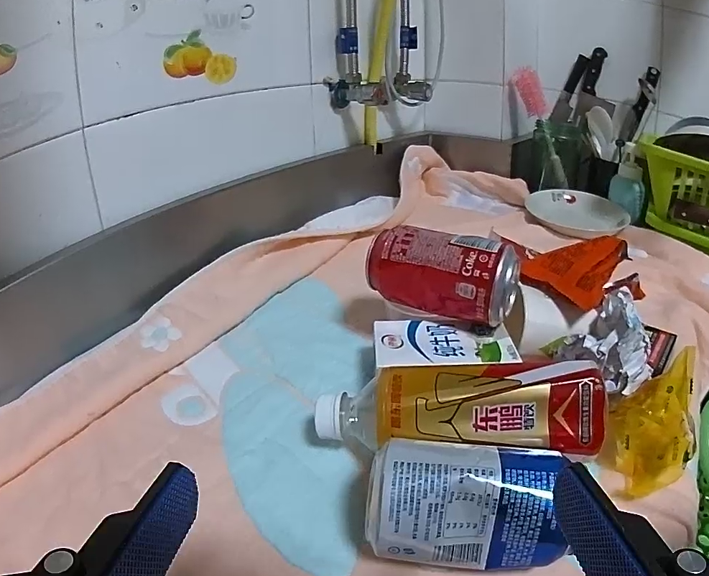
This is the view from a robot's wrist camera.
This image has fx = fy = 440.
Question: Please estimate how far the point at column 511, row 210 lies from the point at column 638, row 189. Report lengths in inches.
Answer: roughly 9.4 inches

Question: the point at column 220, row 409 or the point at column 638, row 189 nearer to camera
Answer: the point at column 220, row 409

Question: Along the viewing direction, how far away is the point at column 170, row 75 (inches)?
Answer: roughly 15.9 inches

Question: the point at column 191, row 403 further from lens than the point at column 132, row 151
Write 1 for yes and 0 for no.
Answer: 0

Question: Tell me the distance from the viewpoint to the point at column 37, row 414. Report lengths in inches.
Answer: roughly 11.5 inches

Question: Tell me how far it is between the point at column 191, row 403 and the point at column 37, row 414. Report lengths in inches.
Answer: roughly 5.6 inches

